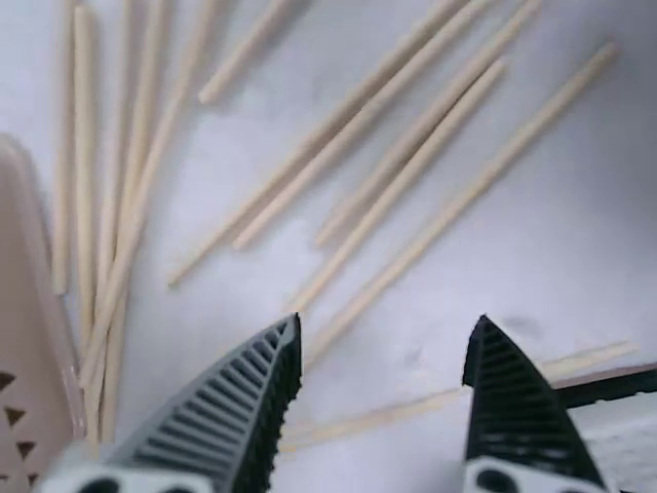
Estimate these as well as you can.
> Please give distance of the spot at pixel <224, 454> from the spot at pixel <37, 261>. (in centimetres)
roughly 14.1 centimeters
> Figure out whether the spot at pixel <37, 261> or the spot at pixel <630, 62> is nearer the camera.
the spot at pixel <630, 62>
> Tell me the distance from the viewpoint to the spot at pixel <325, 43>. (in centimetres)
roughly 15.2 centimeters
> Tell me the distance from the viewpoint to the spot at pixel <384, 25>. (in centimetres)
roughly 14.9 centimeters
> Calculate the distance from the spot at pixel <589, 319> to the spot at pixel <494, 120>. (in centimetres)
roughly 8.6 centimeters
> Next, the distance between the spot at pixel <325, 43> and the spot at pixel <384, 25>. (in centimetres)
roughly 2.0 centimeters
